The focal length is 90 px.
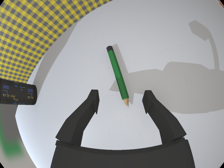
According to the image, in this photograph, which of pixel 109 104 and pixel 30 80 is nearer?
pixel 109 104

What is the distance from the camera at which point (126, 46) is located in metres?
0.14

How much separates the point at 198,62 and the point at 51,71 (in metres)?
0.34

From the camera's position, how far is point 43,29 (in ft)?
1.01

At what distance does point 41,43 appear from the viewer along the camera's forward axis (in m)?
0.37

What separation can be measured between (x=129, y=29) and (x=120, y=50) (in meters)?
0.05

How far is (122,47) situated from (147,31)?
0.06 meters

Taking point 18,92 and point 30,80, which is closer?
point 18,92

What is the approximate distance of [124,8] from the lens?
0.519ft

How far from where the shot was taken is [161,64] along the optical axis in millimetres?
121

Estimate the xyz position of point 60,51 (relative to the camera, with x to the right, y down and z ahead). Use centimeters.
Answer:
(-13.6, -8.7, 18.6)

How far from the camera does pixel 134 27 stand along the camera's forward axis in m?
0.14

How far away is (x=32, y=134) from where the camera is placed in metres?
0.19

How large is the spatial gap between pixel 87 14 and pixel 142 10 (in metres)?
0.15

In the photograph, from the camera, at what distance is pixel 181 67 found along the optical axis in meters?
0.11

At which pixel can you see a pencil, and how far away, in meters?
(118, 75), 0.126 meters

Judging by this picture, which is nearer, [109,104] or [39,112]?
[109,104]

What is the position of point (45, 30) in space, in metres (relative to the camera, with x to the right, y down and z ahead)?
(-0.397, -0.318, 0.324)
